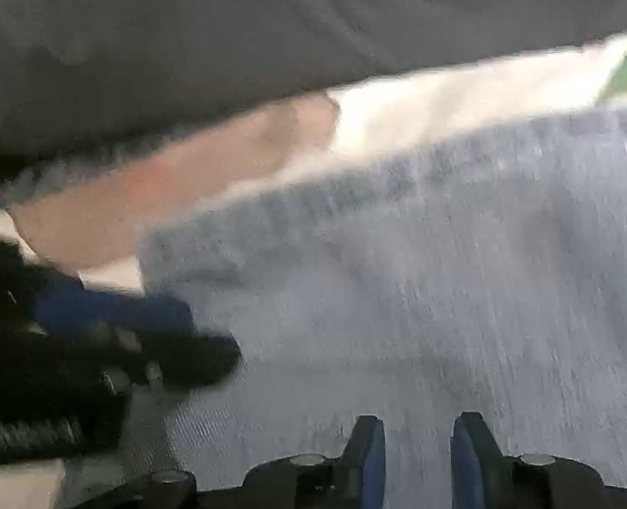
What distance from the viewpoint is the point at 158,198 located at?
0.355 m

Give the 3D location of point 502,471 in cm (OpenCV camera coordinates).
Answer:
(3.0, 3.6, 9.7)

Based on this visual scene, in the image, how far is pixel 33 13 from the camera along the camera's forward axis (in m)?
0.317

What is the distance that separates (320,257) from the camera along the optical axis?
0.187 m

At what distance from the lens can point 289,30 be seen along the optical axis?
0.326m

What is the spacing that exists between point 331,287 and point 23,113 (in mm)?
266

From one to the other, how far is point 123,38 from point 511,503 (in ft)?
1.035

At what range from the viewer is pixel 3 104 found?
347 mm

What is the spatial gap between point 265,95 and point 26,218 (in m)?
0.162

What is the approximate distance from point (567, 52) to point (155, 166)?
0.239 m

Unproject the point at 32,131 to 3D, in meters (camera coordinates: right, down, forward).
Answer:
(-0.175, -0.075, 0.363)

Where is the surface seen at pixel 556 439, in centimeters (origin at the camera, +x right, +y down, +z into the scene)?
(5.8, 4.5, 14.2)

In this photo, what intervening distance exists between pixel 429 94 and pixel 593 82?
0.087m

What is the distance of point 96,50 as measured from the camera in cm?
32.9

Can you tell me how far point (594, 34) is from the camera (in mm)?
307

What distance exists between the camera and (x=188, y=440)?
0.179 metres

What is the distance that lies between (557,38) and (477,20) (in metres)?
0.047

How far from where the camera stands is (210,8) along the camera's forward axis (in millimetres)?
320
